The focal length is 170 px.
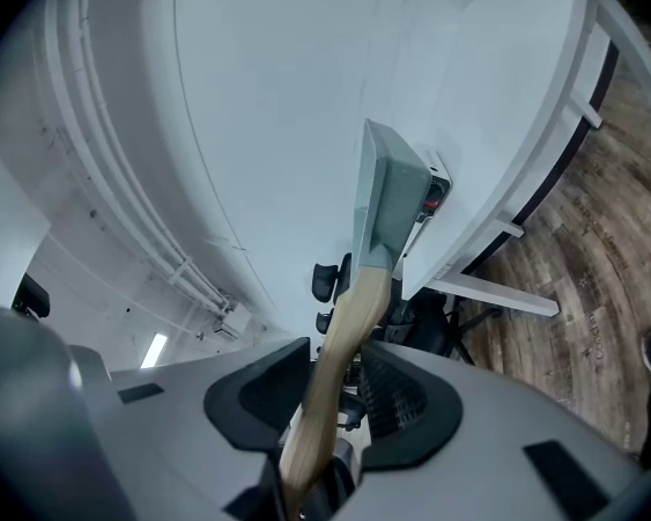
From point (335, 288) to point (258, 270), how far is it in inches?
50.30

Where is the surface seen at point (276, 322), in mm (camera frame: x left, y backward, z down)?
(1337, -4603, 1696)

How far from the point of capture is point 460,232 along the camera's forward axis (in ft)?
0.925

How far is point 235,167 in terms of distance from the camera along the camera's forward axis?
106.6 cm

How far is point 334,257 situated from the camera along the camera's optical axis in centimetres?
156.2

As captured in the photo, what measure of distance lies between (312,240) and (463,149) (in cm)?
124.6

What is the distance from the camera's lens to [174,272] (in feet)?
5.618

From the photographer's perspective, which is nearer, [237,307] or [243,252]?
[243,252]

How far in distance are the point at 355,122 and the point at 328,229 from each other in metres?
0.763

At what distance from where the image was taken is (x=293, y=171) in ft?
3.233

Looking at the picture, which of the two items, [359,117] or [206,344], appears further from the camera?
[206,344]

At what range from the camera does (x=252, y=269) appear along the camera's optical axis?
7.560ft

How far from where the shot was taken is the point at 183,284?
193.0 cm

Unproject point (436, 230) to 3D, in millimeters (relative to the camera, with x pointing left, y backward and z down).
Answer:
(-281, -391, -74)

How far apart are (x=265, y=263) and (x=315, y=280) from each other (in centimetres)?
93.6

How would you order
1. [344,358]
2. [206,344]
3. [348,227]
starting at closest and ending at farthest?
[344,358] < [348,227] < [206,344]

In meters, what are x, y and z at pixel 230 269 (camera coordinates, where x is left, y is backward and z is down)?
(1.491, -2.585, 0.142)

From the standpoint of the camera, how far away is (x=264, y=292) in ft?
9.522

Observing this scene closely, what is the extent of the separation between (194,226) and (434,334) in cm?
258.3

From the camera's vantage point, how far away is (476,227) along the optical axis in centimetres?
25.4

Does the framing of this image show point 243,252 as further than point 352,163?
Yes

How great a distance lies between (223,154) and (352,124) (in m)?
0.894

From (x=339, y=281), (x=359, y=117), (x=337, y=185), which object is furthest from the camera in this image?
(x=339, y=281)
